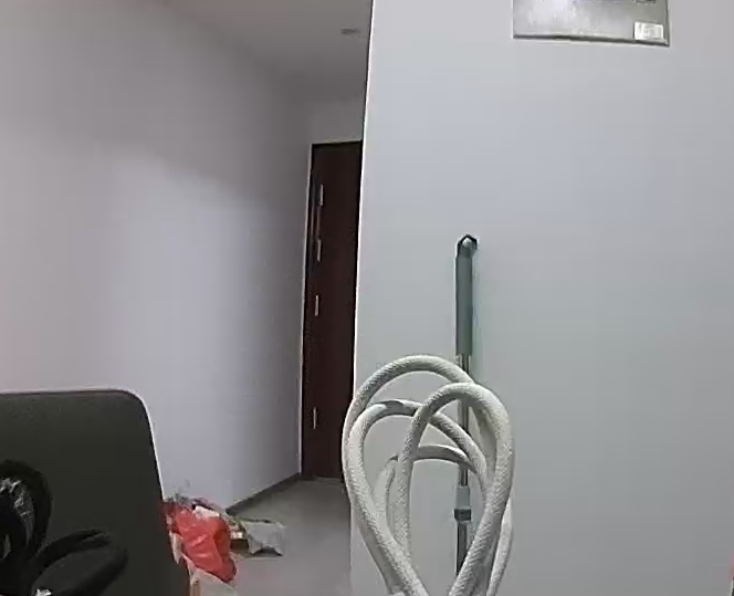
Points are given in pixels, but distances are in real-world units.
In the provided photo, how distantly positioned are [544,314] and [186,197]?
7.084 feet

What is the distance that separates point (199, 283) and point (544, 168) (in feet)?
7.111

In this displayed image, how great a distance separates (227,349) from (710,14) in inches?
108.26

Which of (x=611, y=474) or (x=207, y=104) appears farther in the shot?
(x=207, y=104)

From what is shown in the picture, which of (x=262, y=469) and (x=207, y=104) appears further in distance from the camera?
(x=262, y=469)

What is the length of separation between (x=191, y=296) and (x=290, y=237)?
1140 millimetres

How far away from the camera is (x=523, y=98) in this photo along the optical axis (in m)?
1.368

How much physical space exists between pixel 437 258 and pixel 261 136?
2.630 m

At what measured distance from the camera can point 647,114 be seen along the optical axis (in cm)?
128.6

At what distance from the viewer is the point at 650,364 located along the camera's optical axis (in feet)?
4.104

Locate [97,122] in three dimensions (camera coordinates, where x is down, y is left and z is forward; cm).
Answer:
(-71.8, 102.8, 243.3)

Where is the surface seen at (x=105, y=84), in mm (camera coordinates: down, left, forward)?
(-878, 1017, 2453)

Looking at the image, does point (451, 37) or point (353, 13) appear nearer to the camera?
point (451, 37)

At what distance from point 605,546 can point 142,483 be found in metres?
0.905

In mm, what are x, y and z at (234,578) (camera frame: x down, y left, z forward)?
(1130, 563, 2591)

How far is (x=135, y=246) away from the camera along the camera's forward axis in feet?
8.839

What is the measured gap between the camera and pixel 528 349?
1328 mm

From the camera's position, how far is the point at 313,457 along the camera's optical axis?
4.258 m

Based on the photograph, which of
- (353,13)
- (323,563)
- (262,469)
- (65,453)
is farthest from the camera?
(262,469)

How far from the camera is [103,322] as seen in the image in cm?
250.2

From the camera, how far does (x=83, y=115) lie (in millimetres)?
2349

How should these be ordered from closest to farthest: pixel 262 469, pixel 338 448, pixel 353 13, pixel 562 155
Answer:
pixel 562 155, pixel 353 13, pixel 262 469, pixel 338 448

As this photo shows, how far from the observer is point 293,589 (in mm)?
2480
